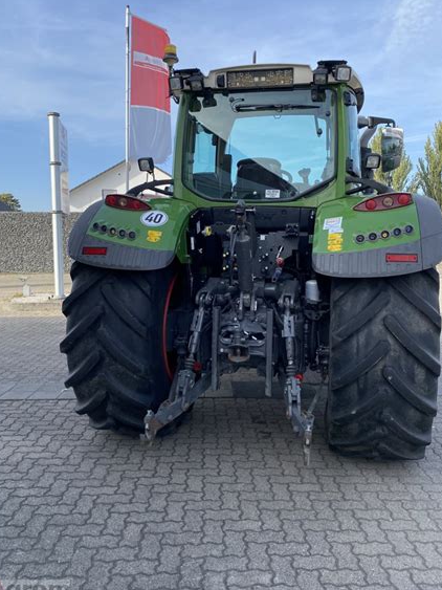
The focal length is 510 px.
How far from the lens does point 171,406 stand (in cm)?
310

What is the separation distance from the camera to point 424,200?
10.1 ft

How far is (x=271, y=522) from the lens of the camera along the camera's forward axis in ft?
8.84

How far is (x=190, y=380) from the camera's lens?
3.24 meters

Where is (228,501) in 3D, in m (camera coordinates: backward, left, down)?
(-2.90, -0.04, 1.15)

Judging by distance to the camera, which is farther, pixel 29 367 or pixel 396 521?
pixel 29 367

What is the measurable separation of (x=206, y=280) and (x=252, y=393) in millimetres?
1415

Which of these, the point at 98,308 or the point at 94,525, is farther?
the point at 98,308

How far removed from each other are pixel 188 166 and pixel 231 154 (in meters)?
0.36

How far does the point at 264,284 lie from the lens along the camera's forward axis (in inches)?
137

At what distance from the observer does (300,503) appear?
288cm

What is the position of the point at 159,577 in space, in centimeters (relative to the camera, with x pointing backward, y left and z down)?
(-227, 27, 124)

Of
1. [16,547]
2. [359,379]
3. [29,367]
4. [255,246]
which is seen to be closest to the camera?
[16,547]

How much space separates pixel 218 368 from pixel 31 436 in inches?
64.2

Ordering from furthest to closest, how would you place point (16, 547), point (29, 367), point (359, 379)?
point (29, 367)
point (359, 379)
point (16, 547)

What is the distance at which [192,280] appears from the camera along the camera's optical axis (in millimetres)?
3891

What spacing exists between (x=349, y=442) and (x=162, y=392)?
1.22 metres

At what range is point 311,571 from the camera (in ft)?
7.57

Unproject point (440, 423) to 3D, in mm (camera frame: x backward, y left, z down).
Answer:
(-4161, -1764, 1035)

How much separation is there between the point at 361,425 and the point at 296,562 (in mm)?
919

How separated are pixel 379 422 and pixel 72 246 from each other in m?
2.16

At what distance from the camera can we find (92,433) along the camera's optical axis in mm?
3898

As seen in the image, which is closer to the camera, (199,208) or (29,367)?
(199,208)
